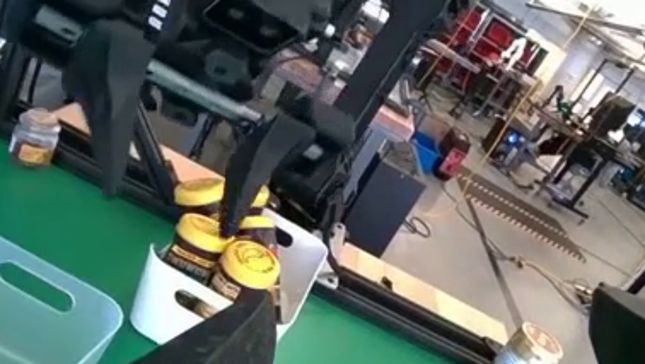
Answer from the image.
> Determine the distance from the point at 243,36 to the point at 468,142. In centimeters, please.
495.4 cm.
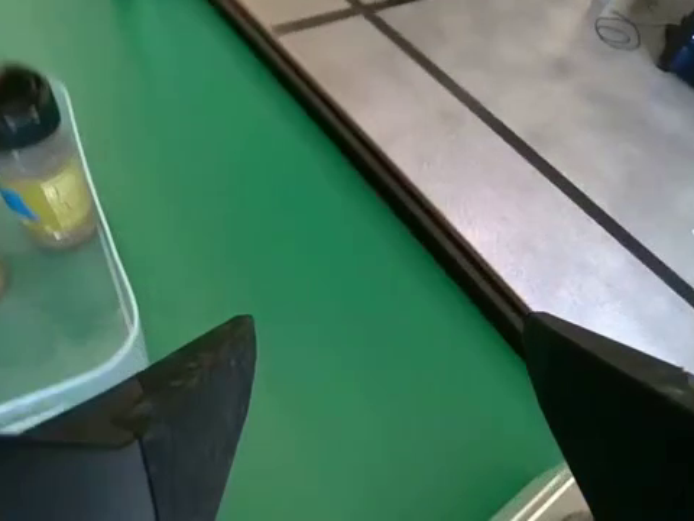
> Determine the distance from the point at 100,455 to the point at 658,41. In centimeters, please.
309.3 cm.
